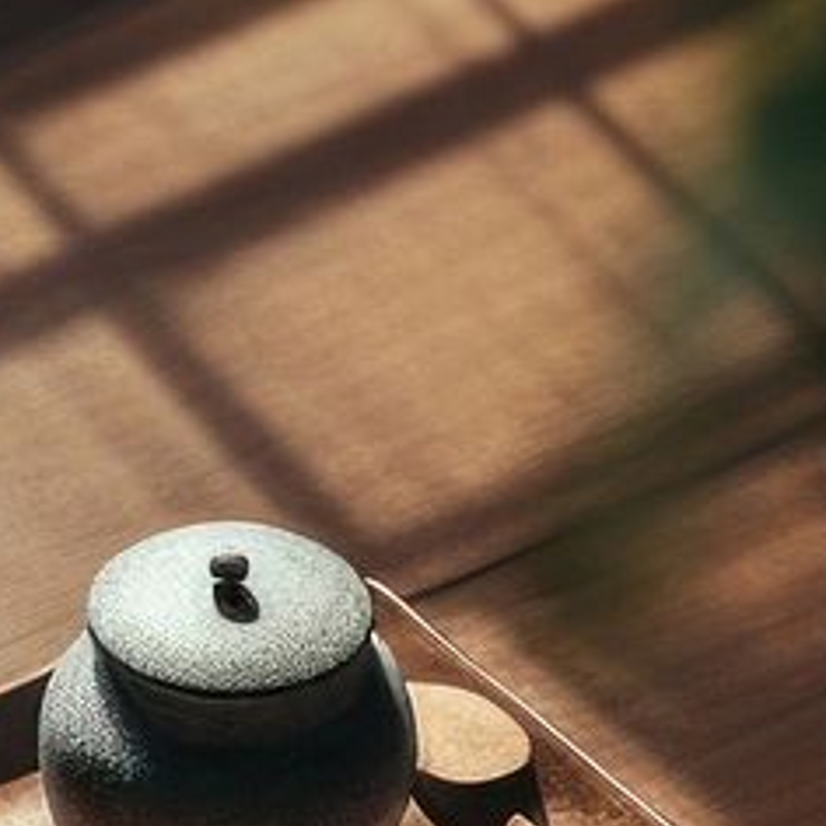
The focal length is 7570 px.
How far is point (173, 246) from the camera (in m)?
1.911
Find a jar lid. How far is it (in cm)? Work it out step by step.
Pixel: (229, 610)
Opposite edges: (89, 607), (369, 610)
Size in pixels = √((369 − 89)² + (610 − 607)²) = 280 px
True size ≈ 6.2 cm
Distance from the camera = focal length × true size ÷ size in pixels = 7570 × 6.2 ÷ 280 = 167.6 cm
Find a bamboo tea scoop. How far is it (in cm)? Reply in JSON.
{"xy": [495, 806], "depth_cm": 173.6}
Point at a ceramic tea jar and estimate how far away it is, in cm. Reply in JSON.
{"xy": [229, 733], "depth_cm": 165.9}
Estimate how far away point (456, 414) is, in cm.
184.9
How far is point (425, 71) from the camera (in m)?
1.964
